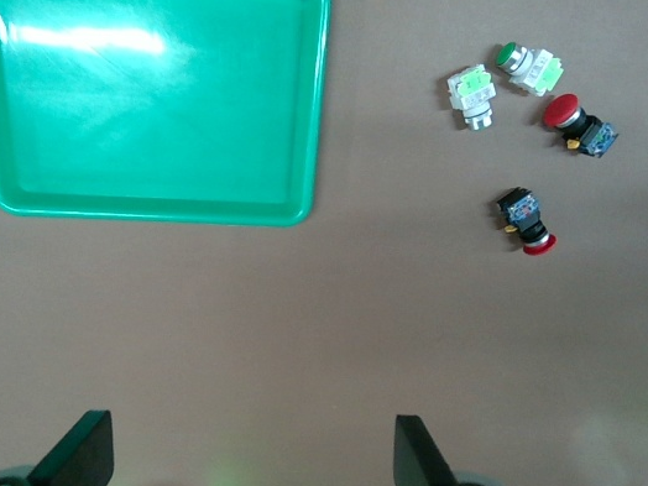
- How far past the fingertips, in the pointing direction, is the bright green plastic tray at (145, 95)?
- 34.7 centimetres
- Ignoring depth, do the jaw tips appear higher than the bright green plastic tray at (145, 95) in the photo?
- no
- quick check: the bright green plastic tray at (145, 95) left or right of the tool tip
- left
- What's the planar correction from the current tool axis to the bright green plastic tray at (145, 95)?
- left 13.4 centimetres and up 20.3 centimetres
